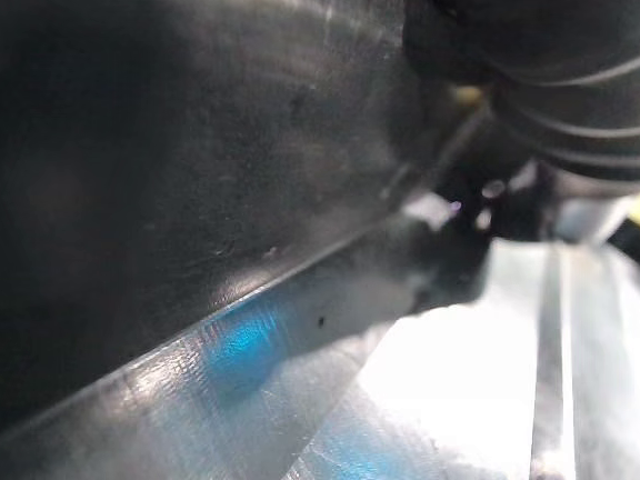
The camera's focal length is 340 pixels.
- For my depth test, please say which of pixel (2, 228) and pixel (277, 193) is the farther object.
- Pixel (277, 193).
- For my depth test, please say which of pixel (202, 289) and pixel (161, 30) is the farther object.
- Pixel (202, 289).
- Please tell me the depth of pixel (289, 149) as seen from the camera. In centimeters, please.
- 6.8 cm.
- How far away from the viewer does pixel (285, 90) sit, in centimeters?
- 6.0 cm.
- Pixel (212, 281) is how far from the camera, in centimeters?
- 6.9 cm.
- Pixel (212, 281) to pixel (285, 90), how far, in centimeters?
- 3.9 cm.
